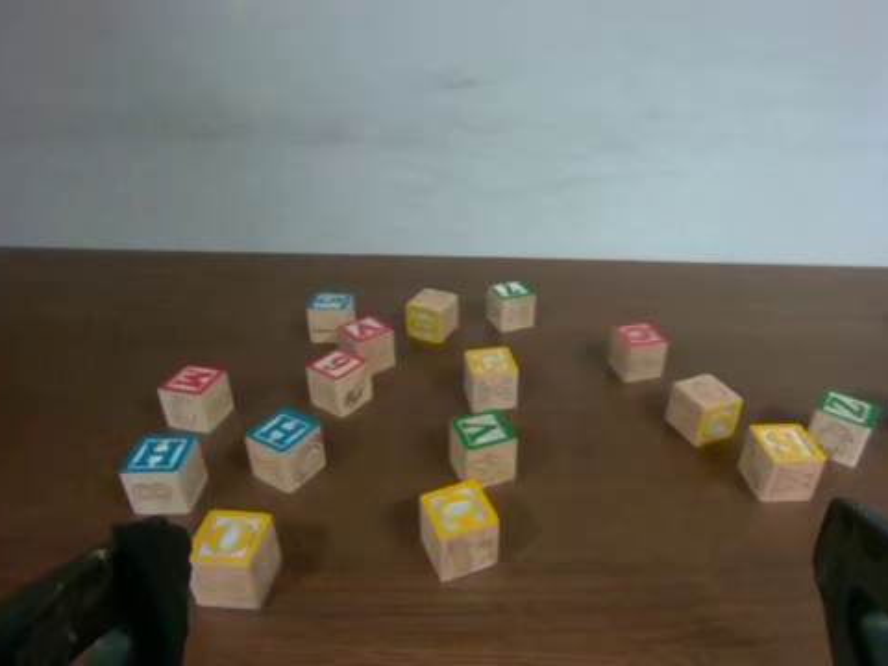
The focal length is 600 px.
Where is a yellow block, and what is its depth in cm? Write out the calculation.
Pixel: (456, 505)
Edges: (429, 518), (488, 500)
Size in the image = sqrt((488 - 429)^2 + (518 - 500)^2) = 62 px
Actual size: about 2.9 cm
Distance = focal length * actual size / size in the image = 600 * 2.9 / 62 = 28.1 cm
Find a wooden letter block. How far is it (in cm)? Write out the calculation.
Pixel: (781, 463)
Edges: (782, 424), (782, 500)
Size in the image = 500 - 424 = 76 px
Actual size: about 4.2 cm
Distance = focal length * actual size / size in the image = 600 * 4.2 / 76 = 33.2 cm
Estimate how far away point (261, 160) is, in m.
0.594
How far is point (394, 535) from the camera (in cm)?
31.3
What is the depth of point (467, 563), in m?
0.289
